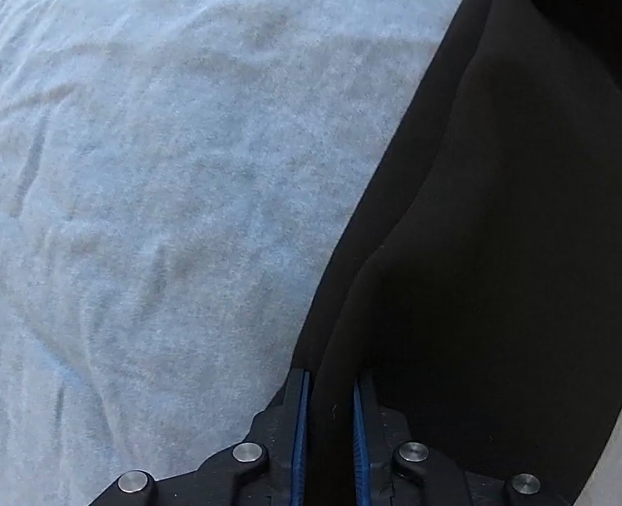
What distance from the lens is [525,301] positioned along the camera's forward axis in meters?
0.12

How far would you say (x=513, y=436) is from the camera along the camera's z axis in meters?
0.12

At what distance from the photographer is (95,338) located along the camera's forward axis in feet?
0.46

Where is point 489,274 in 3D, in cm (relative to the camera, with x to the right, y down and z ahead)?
(6.4, 0.7, 12.4)

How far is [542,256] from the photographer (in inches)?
4.90

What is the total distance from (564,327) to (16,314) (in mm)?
256

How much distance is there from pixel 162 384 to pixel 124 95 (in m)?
0.14

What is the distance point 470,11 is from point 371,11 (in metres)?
0.05

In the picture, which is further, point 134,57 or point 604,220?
point 134,57

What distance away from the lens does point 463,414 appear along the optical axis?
0.388ft

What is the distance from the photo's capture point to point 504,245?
12.5 centimetres

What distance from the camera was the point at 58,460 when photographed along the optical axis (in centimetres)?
12.8

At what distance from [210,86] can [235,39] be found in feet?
0.11

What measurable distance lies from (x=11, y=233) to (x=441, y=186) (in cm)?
21.3

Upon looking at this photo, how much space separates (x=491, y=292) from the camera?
123mm

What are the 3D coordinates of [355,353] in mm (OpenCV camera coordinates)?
(14, 31, 111)

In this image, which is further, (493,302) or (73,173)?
(73,173)

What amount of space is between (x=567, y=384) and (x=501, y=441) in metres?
0.04

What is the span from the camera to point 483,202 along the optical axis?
126 mm

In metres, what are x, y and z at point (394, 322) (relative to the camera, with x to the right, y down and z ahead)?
(0.028, 0.023, 0.120)
